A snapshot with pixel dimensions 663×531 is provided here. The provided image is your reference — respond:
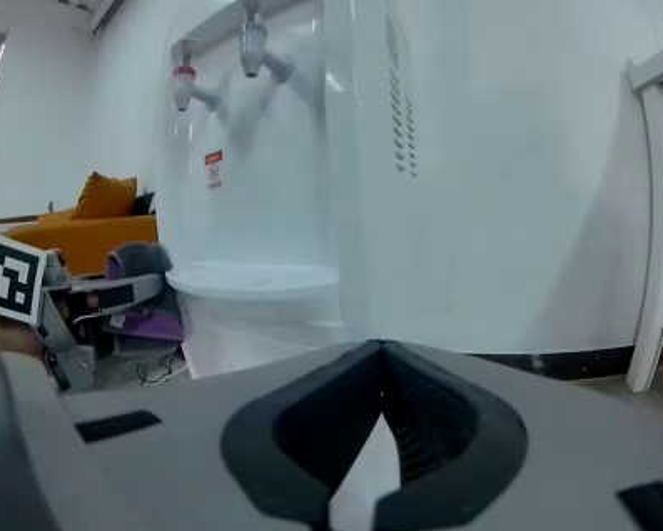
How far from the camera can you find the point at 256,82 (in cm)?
22.2

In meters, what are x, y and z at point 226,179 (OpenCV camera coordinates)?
(-0.120, -0.091, 0.268)

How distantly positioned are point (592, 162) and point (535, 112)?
0.575 feet

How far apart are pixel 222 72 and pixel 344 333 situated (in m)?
0.313

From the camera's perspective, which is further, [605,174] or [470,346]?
[470,346]

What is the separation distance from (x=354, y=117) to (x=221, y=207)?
0.623 feet

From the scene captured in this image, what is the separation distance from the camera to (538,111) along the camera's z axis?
359mm

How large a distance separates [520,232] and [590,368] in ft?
1.438

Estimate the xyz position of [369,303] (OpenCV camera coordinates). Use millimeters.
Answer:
(28, 29, 190)

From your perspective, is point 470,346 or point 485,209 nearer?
point 485,209

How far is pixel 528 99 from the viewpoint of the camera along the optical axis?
36.2cm

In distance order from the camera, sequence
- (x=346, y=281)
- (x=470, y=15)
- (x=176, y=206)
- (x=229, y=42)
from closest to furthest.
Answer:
(x=346, y=281) < (x=229, y=42) < (x=176, y=206) < (x=470, y=15)

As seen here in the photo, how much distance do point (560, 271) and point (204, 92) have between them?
730 millimetres

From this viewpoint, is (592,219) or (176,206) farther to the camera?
(592,219)

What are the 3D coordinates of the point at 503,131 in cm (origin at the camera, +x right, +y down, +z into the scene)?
(37.0, -28.8, 41.2)

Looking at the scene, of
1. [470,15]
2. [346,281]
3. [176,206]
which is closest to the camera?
[346,281]

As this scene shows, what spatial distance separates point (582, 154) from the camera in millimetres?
337

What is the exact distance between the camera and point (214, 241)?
0.296m

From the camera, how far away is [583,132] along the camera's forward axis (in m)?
0.320

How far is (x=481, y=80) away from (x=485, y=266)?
1.445 feet

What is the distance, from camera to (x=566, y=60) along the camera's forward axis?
0.285 metres

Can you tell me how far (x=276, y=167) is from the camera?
0.231m

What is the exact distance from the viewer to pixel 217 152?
267 mm
